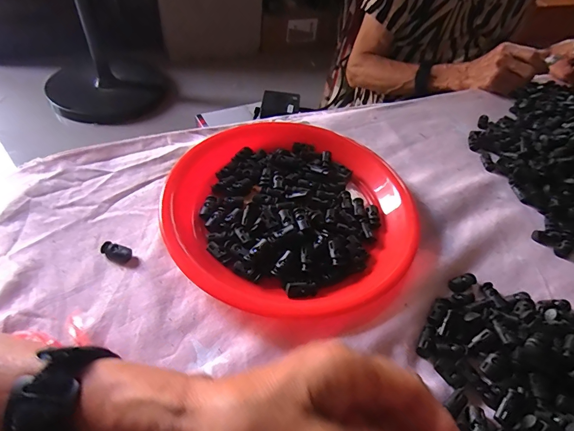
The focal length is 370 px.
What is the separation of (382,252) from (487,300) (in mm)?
105

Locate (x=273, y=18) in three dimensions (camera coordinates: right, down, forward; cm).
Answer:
(-5.5, -79.3, 148.6)

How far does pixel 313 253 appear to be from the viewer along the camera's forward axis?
0.351 m

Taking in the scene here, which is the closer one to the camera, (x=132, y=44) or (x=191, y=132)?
(x=191, y=132)

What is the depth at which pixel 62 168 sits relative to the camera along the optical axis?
0.404 m

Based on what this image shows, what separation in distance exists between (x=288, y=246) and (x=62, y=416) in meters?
0.209

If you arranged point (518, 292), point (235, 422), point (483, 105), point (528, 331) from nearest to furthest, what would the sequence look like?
point (235, 422)
point (528, 331)
point (518, 292)
point (483, 105)

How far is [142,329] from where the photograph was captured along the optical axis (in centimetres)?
30.4

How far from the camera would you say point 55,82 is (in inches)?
47.25

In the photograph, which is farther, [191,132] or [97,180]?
[191,132]

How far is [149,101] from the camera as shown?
1465 millimetres

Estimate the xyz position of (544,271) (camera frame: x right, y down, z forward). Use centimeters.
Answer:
(26.8, 5.9, 38.5)

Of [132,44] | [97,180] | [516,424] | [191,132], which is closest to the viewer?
[516,424]

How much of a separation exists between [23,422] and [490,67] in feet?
2.351

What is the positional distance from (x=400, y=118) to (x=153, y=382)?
48.0 centimetres

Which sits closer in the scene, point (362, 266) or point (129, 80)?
point (362, 266)

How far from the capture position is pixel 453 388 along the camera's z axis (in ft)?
0.973

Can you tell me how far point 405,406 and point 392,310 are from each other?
132 millimetres

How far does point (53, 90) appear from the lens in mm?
1184

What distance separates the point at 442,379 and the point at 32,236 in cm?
38.7

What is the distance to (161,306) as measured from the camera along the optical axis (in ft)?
1.048

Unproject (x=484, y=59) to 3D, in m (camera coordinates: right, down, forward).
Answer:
(0.329, -0.261, 0.617)

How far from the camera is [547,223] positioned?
16.96 inches
